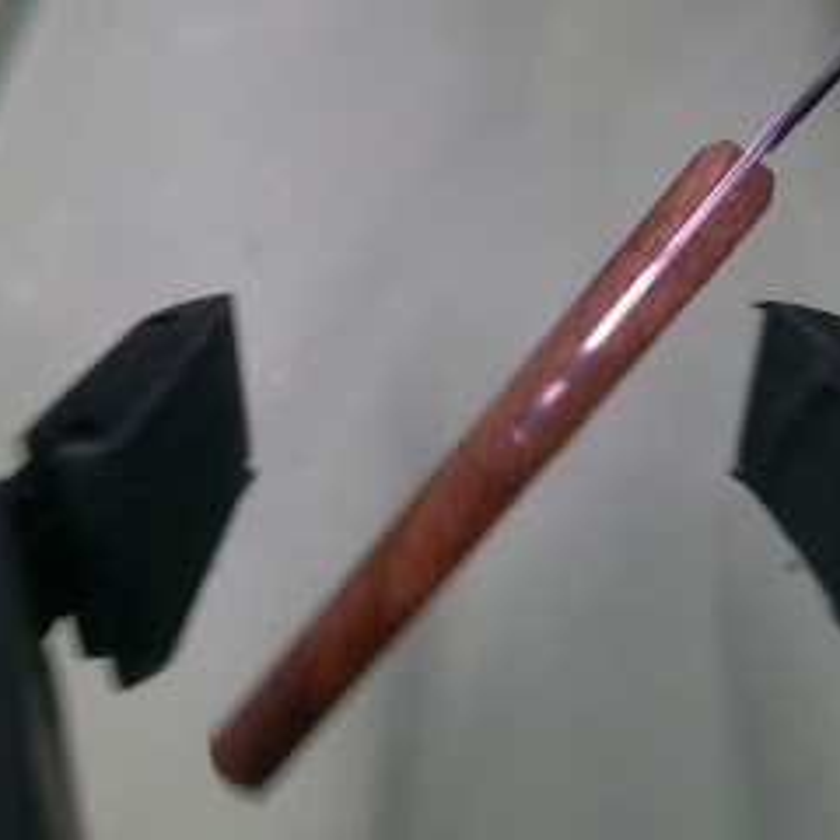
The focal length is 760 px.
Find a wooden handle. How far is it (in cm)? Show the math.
Pixel: (498, 467)
Endpoints: (234, 781), (752, 156)
Span in pixels = √((752 - 234)² + (781 - 156)²) = 812 px
Physical span ≈ 10.1 cm
Distance = focal length × physical span / span in pixels = 760 × 10.1 / 812 = 9.5 cm
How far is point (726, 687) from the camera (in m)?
0.167
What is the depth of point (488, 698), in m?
0.165
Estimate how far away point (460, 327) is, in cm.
19.6
